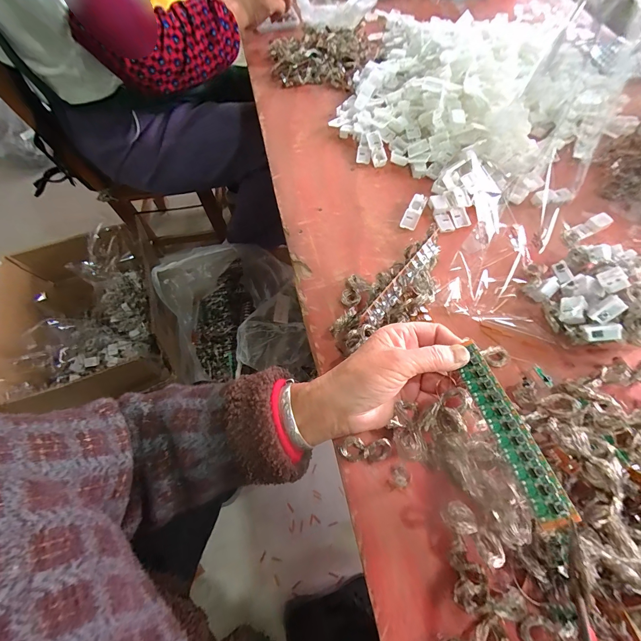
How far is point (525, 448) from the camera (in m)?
0.22
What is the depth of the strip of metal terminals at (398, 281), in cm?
32.0
